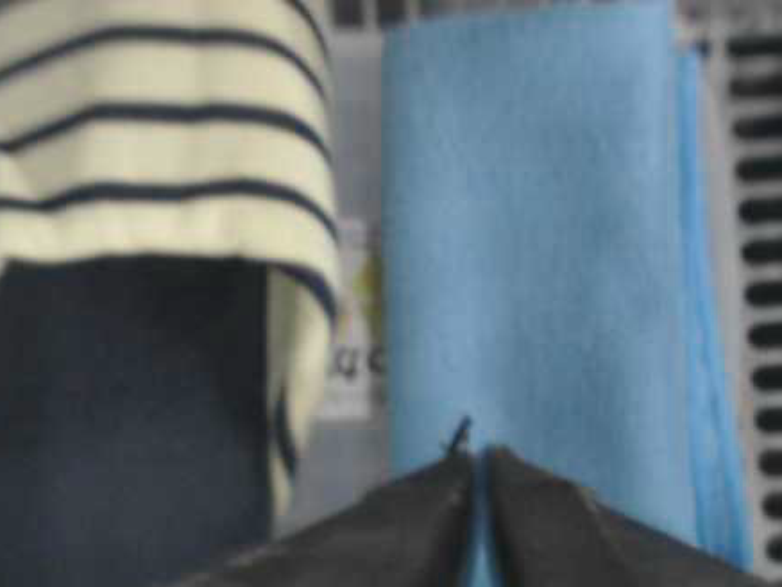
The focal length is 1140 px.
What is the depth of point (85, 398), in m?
0.295
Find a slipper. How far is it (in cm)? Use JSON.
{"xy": [131, 217], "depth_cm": 22.8}
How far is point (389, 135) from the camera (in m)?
0.257
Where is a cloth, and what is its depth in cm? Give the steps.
Pixel: (534, 269)
Edges: (385, 313), (709, 278)
Apparent size = √((709 - 385)² + (313 - 278)²) = 326 px
Physical size ≈ 7.5 cm
Distance = focal length · physical size / apparent size = 1140 · 7.5 / 326 = 26.2 cm
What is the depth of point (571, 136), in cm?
24.8
